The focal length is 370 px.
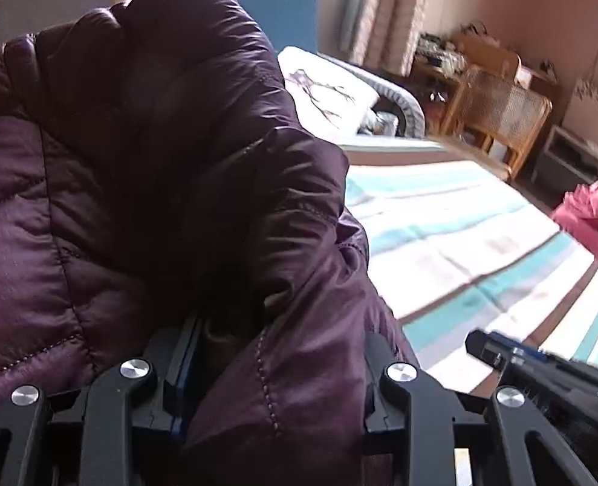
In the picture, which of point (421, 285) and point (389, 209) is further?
point (389, 209)

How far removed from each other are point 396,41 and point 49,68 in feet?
5.653

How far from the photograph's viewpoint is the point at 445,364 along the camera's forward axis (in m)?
0.250

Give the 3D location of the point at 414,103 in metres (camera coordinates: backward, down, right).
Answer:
(-1.116, -0.446, 0.385)

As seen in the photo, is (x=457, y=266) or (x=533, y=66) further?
(x=533, y=66)

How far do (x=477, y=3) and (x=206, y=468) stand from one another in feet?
8.473

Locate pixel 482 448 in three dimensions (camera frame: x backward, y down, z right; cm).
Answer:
(-7.0, 4.8, 4.3)

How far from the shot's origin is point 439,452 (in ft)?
0.191

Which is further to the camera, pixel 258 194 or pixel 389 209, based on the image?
pixel 389 209

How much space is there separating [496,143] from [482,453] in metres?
1.916

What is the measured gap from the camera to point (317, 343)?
0.283 ft

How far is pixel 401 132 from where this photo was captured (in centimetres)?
116.3

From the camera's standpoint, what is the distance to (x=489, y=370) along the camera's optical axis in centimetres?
24.9

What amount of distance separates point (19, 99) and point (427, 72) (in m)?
1.889

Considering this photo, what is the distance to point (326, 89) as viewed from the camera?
2.977 ft

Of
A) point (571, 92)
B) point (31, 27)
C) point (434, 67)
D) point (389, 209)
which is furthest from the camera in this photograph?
point (571, 92)

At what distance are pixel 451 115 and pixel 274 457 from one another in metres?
1.645

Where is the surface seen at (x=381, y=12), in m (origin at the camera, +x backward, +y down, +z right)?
(-1.443, -1.039, 0.403)

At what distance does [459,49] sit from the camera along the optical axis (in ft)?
6.000

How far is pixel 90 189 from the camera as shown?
0.496 feet

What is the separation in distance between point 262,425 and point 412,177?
0.487 metres

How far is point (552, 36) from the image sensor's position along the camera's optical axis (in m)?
1.961

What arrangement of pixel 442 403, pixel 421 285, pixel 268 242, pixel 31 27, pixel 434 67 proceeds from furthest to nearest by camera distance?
pixel 434 67 → pixel 31 27 → pixel 421 285 → pixel 268 242 → pixel 442 403
